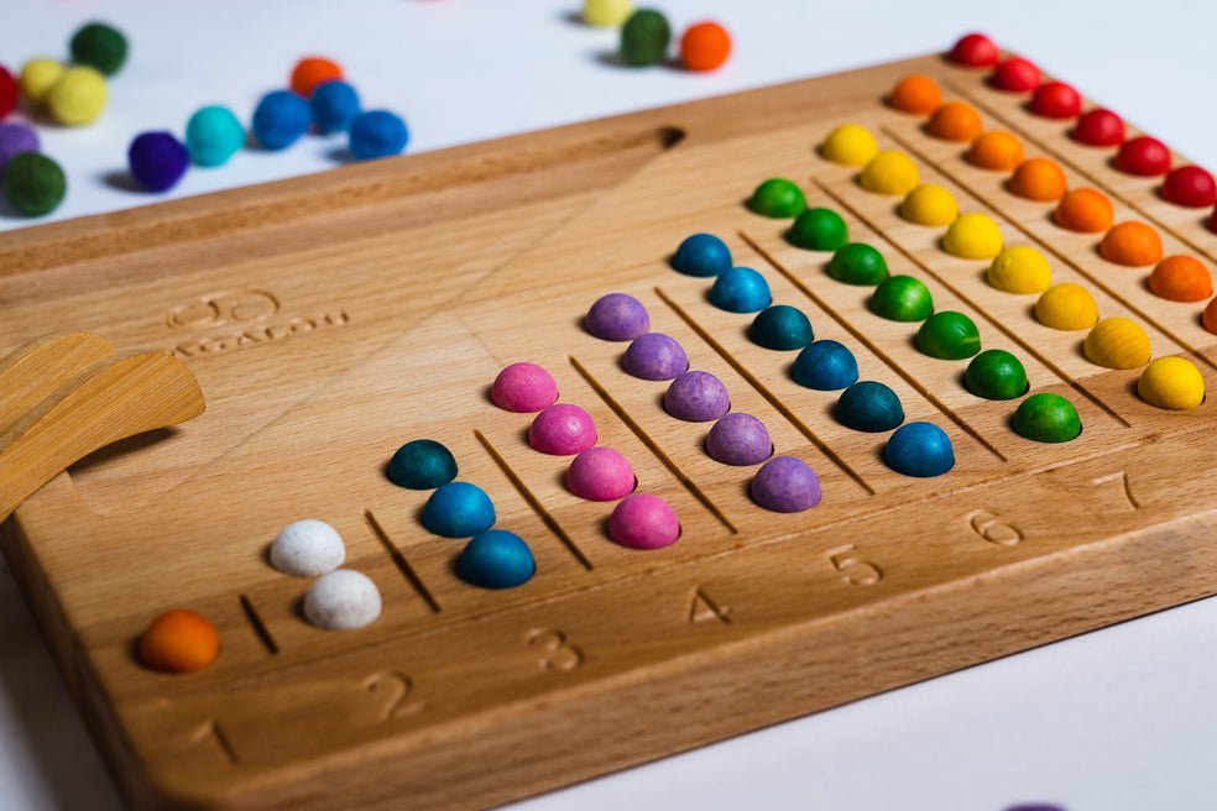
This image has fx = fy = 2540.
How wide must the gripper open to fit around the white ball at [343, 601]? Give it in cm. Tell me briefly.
Something like 1.5 centimetres.
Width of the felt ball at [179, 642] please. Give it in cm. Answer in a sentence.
I'd put it at 1.5 centimetres.
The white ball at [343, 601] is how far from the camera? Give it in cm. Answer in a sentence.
The depth is 49.6 centimetres.
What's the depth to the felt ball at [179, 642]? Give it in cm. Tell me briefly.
About 48.4 centimetres.
